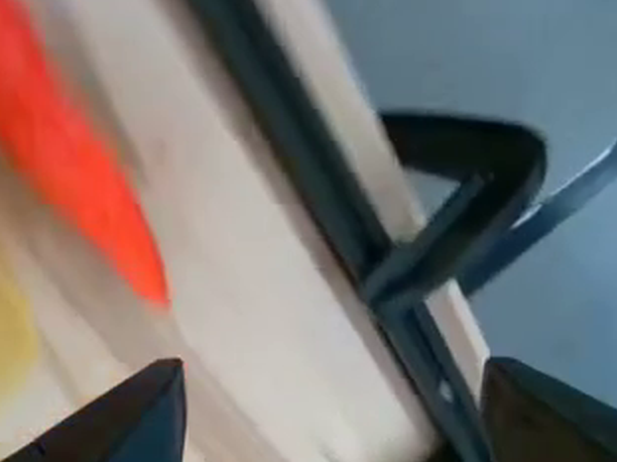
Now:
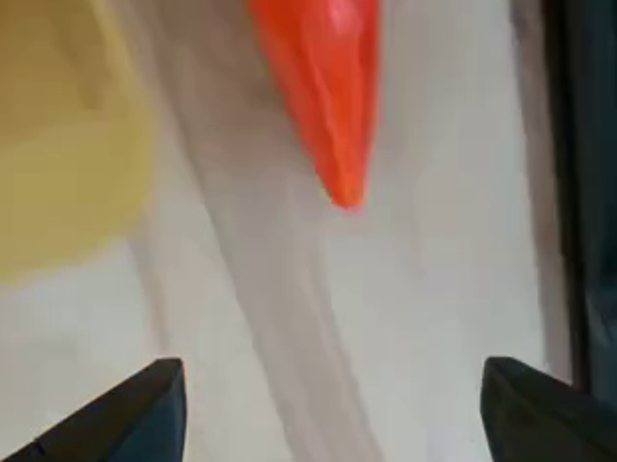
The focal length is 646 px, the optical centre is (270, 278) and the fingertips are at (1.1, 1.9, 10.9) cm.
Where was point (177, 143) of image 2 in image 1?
[60, 298]
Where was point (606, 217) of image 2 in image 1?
[346, 239]
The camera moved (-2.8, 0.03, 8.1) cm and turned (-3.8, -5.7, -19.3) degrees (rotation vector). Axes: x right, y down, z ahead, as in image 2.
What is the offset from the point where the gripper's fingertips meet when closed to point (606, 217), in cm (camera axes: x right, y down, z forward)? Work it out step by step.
In image 1: (346, 239)
Lens distortion: small
Without the rotation = (346, 239) rotated by (3.8, 5.7, 19.3) degrees = (428, 234)
Shift in x = 428 - 606 = -178 px
Pixels from centre = 428 - 270 = 158 px
Depth = (focal length * move right - pixels from centre * move ahead) / shift = (646 * (-2.8) - 158 * 8.1) / (-178) = (-1808.8 - 1279.8) / (-178) = -3088.6 / (-178) = 17.4 cm
Right of the camera = (x - centre x) * depth / focal length = (606 - 270) * 17.4 / 646 = 9.1 cm
Down from the camera = (y - centre y) * depth / focal length = (217 - 278) * 17.4 / 646 = -1.6 cm
From the fingertips = (right, down, depth) - fingertips = (9.1, -1.6, 17.4) - (1.1, 1.9, 10.9) = (8.0, -3.5, 6.5) cm
Between the fingers? no
